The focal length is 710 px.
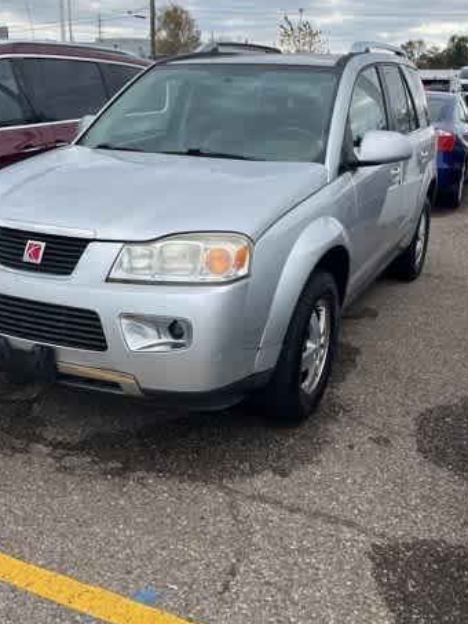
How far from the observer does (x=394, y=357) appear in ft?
14.9

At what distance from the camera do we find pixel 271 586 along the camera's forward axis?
247 cm

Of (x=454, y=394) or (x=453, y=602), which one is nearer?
(x=453, y=602)

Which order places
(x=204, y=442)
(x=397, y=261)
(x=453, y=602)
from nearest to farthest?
(x=453, y=602), (x=204, y=442), (x=397, y=261)

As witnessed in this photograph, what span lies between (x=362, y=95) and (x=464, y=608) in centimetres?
294

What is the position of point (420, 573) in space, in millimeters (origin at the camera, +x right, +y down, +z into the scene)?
(665, 933, 2556)

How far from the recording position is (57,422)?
138 inches

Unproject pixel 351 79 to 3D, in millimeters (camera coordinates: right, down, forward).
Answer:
(670, -1327, 4096)

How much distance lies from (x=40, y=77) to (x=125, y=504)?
4081 mm

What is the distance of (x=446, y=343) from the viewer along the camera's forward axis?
4.81 m

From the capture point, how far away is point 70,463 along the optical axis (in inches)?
124

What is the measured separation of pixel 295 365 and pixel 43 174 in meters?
1.55

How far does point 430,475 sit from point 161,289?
147 centimetres

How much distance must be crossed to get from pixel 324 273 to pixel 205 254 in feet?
2.82

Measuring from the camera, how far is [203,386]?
2816mm

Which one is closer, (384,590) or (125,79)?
(384,590)

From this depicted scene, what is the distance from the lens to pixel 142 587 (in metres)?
2.44

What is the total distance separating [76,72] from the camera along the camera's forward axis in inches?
241

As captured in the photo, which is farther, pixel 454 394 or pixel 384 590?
pixel 454 394

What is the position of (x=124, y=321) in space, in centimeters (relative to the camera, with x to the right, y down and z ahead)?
(-43, 4, 276)

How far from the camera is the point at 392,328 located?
16.6ft

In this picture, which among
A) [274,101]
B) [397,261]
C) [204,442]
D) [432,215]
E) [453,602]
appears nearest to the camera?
[453,602]

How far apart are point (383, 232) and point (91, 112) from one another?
2.97m
